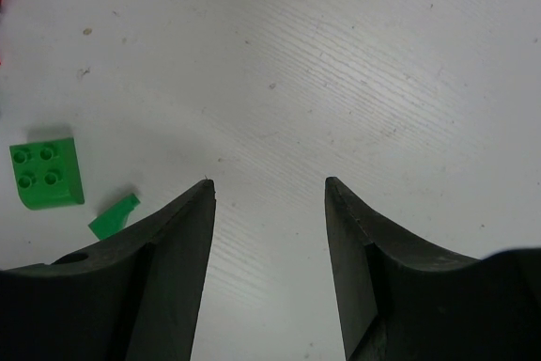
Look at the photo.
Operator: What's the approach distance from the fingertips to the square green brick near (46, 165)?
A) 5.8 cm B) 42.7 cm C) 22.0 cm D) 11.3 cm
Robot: A) 5.8 cm
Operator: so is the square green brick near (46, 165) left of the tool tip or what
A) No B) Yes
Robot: B) Yes
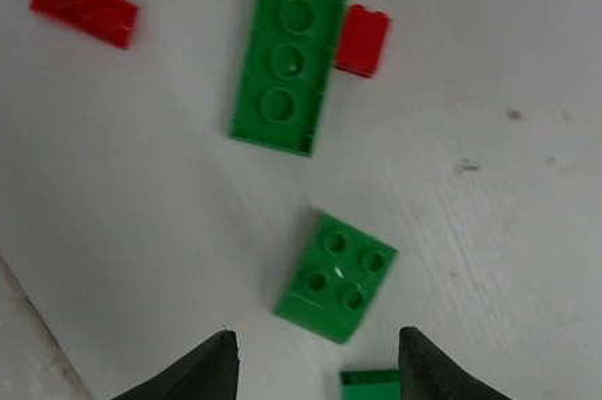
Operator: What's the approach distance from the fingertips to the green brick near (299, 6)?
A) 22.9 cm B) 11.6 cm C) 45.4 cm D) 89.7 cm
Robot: B) 11.6 cm
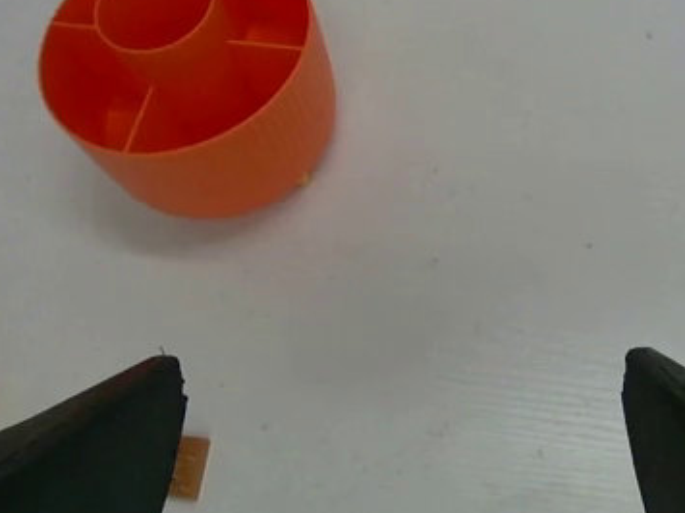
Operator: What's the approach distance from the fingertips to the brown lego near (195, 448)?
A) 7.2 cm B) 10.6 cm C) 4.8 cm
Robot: B) 10.6 cm
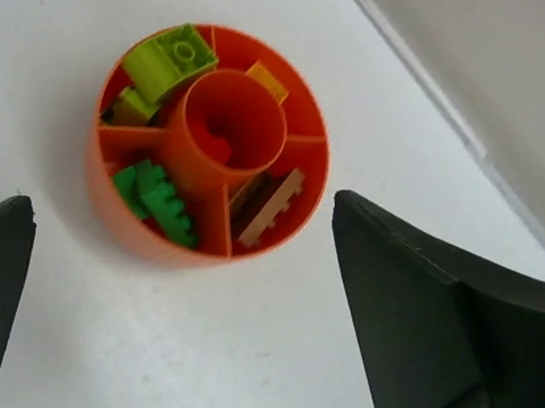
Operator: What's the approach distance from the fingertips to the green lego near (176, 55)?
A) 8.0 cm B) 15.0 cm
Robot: B) 15.0 cm
